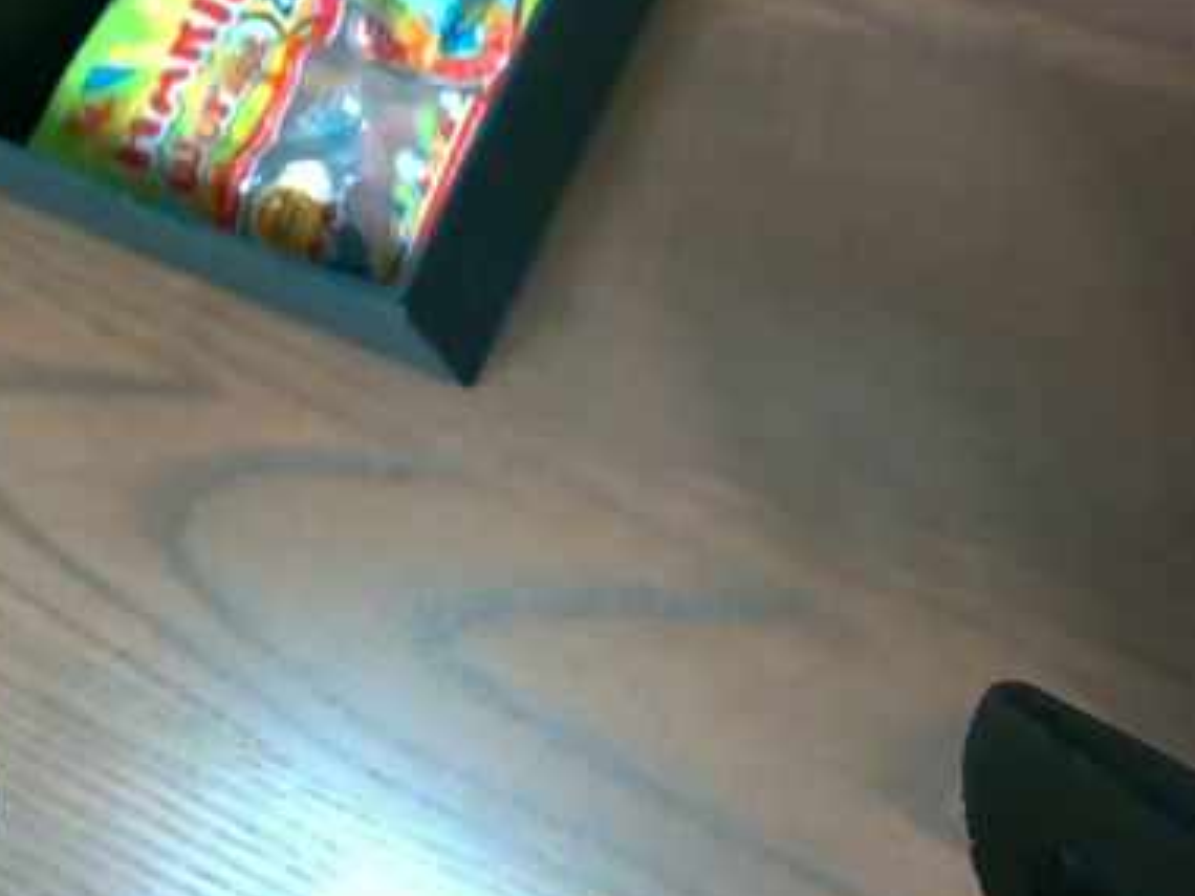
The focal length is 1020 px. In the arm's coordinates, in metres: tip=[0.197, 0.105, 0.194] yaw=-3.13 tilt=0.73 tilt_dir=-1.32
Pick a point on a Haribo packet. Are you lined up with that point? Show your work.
Haribo packet: pixel (278, 89)
Spot straight below the gripper: (607, 712)
Gap right in the picture ≈ -0.101 m
Gap up in the picture ≈ 0.198 m
Picture right, in the arm's axes = (cos(yaw), sin(yaw)) = (cos(-3.13), sin(-3.13)) = (-1.000, -0.012)
Picture up, in the arm's axes = (-sin(yaw), cos(yaw)) = (0.012, -1.000)
Move = gap right * picture right + gap up * picture up = -0.101 * (-1.000, -0.012) + 0.198 * (0.012, -1.000) = (0.103, -0.197) m
Target = tip + move = (0.197, 0.105) + (0.103, -0.197) = (0.300, -0.092) m
Length of the move = sqrt(0.103^2 + (-0.197)^2) = 0.222 m
Lined up (within 0.02 m)? 0.222 >= 0.02, so no
